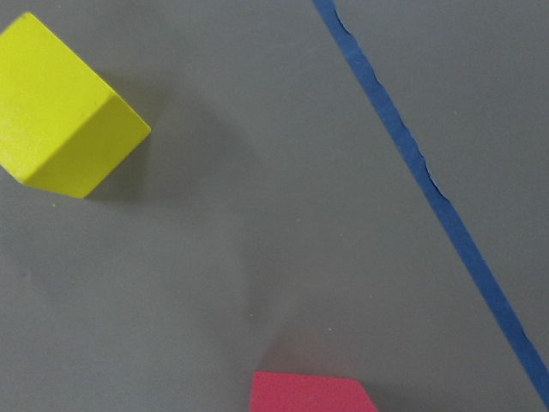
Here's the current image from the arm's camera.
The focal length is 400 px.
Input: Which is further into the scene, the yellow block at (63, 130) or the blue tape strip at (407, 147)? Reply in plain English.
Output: I'd go with the blue tape strip.
